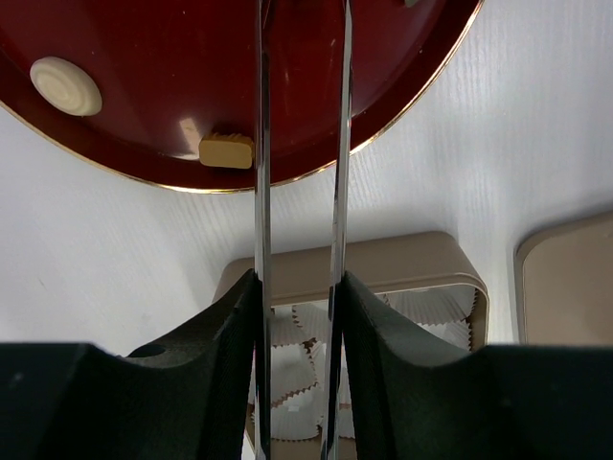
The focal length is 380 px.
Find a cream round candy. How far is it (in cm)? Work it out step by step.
Pixel: (60, 81)
Edges: (53, 104), (80, 69)
Span in pixels = √((80 − 53)² + (104 − 69)²) = 44 px
Real span ≈ 2.6 cm
Distance from the camera = focal length × real span ÷ span in pixels = 380 × 2.6 ÷ 44 = 22.5 cm
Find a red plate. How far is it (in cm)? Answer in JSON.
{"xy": [170, 64], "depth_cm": 21.8}
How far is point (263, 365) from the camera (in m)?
0.14
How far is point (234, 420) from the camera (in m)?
0.09
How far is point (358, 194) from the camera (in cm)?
26.0
